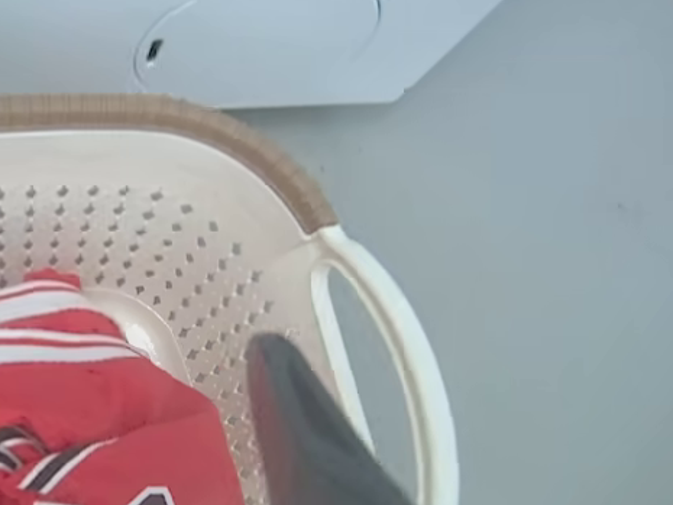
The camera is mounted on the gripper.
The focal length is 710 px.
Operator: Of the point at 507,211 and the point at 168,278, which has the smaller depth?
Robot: the point at 168,278
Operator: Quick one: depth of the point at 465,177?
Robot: 19.8 inches
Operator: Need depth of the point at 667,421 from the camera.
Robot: 19.7 inches
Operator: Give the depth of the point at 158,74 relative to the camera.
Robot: 13.1 inches
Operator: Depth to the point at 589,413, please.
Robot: 18.9 inches
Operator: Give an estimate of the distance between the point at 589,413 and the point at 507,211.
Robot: 5.2 inches
